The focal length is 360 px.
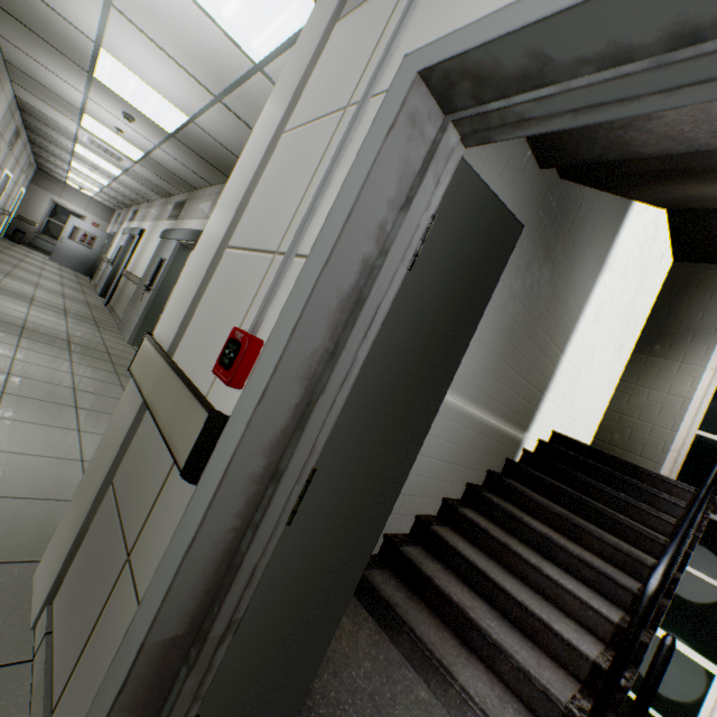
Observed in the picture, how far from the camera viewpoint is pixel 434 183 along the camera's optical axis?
94 cm

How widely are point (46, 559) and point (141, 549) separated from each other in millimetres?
893

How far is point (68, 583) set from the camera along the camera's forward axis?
1.32 metres

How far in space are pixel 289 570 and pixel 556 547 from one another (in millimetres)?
2588

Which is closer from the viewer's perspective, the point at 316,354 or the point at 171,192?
the point at 316,354

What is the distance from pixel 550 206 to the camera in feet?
9.71

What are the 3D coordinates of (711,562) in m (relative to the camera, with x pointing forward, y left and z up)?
(4.53, -4.46, -2.58)

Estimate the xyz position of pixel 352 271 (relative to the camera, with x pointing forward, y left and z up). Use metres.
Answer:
(0.89, 0.02, 0.22)

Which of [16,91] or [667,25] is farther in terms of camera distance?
[16,91]

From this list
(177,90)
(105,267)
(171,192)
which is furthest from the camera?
(105,267)

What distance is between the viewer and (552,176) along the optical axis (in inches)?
112

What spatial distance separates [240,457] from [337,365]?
316mm

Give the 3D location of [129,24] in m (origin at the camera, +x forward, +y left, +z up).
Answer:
(3.17, 2.03, 2.96)

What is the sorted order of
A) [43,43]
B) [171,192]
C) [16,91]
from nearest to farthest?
[43,43] → [16,91] → [171,192]

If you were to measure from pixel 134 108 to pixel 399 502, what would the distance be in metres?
5.98

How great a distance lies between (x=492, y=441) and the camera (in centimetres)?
348

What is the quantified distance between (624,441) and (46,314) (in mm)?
9420

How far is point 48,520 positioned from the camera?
1.87 m

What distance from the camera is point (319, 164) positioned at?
3.59ft

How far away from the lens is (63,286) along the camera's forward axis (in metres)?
9.74

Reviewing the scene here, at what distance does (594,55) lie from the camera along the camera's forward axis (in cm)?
65

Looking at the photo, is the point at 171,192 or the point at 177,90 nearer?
the point at 177,90

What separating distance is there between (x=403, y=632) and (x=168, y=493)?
1.86 m
